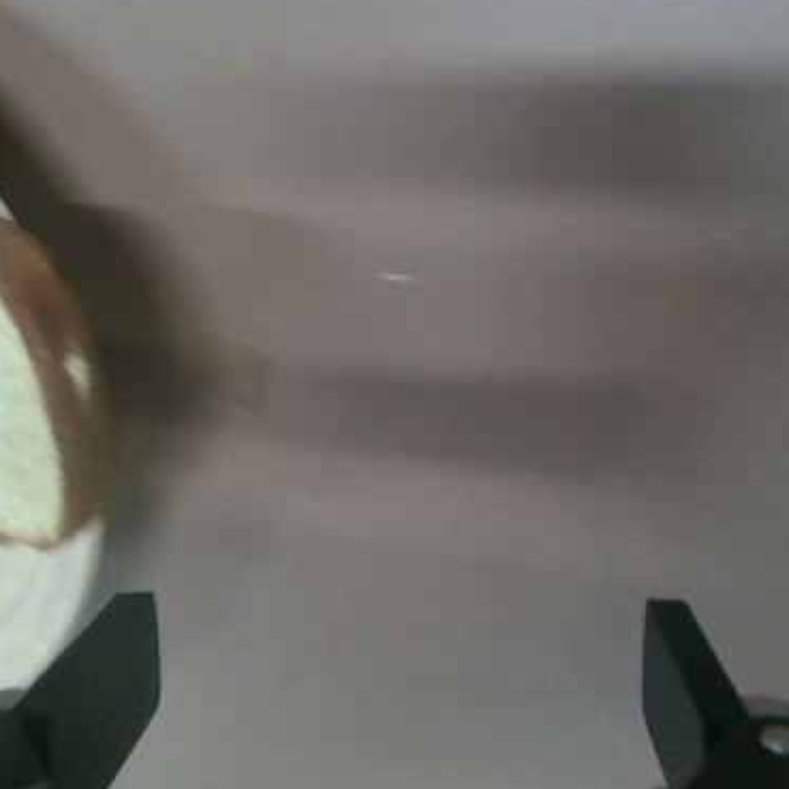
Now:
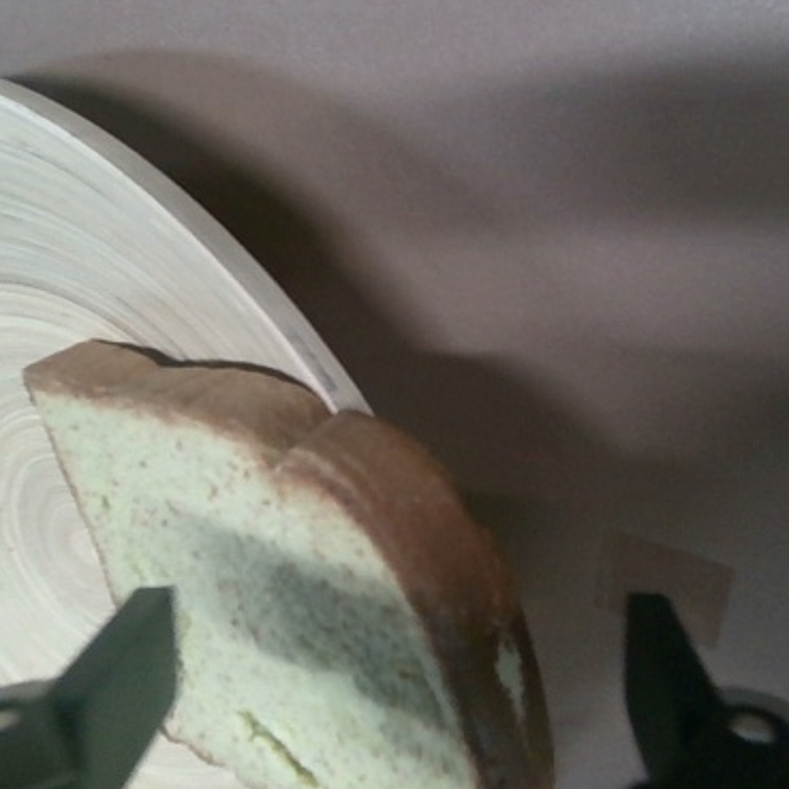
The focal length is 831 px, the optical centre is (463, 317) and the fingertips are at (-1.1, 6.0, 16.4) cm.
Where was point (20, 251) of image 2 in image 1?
out of view
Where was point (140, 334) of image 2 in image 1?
out of view
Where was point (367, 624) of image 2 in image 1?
out of view
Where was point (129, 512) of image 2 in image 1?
out of view
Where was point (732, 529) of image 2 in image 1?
[271, 330]
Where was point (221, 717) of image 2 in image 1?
out of view
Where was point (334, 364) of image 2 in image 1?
out of view
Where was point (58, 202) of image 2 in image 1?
out of view
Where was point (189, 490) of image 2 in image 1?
out of view
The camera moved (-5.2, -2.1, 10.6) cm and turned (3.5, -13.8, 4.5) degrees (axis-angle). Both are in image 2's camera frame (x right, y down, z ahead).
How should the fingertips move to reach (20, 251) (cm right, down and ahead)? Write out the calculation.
In image 1: out of view, so can't triangulate
Depth by eye ≈ 21.0 cm
Right of the camera = (x − centre x) × depth ÷ focal length = (20 − 463) × 21.0 ÷ 831 = -11.2 cm
Down from the camera = (y − centre y) × depth ÷ focal length = (251 − 317) × 21.0 ÷ 831 = -1.7 cm
Offset = (right, down, depth) − fingertips = (-11.2, -1.7, 21.0) − (-1.1, 6.0, 16.4) = (-10.1, -7.7, 4.6) cm
If I closed now, would that point be between the fingertips? no
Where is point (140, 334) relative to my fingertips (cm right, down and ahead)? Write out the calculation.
In image 1: out of view, so can't triangulate
Depth by eye ≈ 20.0 cm
Right of the camera = (x − centre x) × depth ÷ focal length = (140 − 463) × 20.0 ÷ 831 = -7.8 cm
Down from the camera = (y − centre y) × depth ÷ focal length = (334 − 317) × 20.0 ÷ 831 = 0.4 cm
Offset = (right, down, depth) − fingertips = (-7.8, 0.4, 20.0) − (-1.1, 6.0, 16.4) = (-6.7, -5.6, 3.6) cm
If I closed now, would that point be between the fingertips? no
